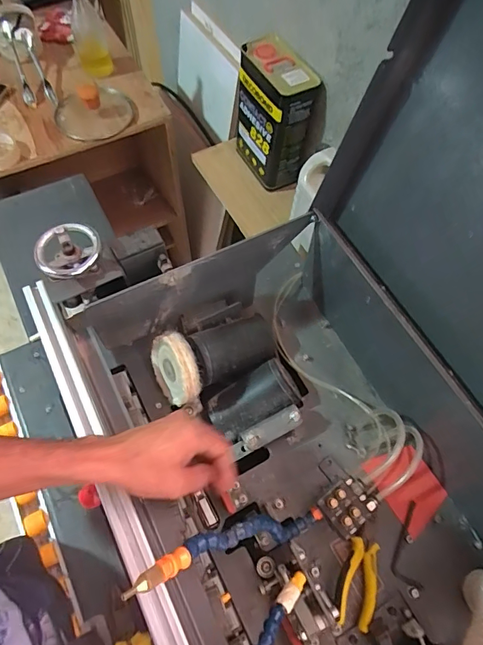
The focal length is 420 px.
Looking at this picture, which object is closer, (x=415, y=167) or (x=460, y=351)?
(x=415, y=167)

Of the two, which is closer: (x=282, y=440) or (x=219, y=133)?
(x=282, y=440)

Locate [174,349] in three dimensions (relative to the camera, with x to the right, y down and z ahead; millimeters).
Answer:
(-87, 35, 547)

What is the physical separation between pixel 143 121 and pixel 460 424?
32.24 inches

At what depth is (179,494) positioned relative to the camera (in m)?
0.406

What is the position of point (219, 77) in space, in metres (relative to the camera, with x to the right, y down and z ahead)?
(-0.055, -0.624, 1.067)

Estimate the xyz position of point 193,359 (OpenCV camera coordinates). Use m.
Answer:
(-0.063, 0.048, 0.546)

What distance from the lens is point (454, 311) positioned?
1.612ft

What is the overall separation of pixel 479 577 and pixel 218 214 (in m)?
0.956

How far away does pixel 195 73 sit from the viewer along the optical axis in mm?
1082

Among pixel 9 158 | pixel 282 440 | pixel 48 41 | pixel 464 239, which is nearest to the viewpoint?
pixel 464 239

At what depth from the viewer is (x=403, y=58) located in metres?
0.403

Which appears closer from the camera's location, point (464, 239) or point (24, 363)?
point (464, 239)

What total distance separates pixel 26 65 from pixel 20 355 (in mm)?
691

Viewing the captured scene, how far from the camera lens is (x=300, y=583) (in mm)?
453

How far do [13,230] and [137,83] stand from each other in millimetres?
430

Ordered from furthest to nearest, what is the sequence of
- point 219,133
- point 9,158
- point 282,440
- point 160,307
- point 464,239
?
point 219,133 > point 9,158 > point 282,440 > point 160,307 > point 464,239

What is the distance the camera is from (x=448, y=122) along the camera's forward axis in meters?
0.410

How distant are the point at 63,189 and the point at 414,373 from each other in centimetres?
69.7

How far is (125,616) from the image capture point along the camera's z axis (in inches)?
19.55

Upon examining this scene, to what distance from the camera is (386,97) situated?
438 mm

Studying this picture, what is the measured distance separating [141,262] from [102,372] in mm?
161

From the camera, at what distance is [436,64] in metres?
0.400
